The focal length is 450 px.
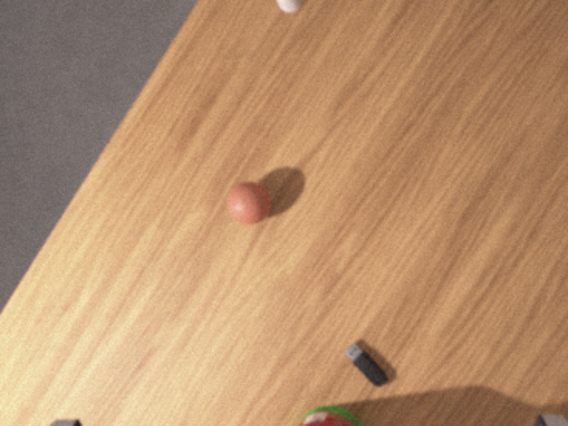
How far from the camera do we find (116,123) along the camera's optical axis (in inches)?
56.29

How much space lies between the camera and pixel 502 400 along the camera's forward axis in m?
0.364

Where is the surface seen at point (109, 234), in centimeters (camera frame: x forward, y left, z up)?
(47.8, 17.5, -2.5)

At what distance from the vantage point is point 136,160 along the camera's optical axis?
0.481m

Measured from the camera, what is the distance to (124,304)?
46.3 centimetres

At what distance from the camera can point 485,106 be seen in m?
0.402

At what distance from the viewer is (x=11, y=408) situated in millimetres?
479

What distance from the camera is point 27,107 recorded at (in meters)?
1.515

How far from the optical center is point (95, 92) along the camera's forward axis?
146.2cm

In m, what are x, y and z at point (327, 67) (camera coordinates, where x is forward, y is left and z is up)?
(0.443, -0.045, 0.138)
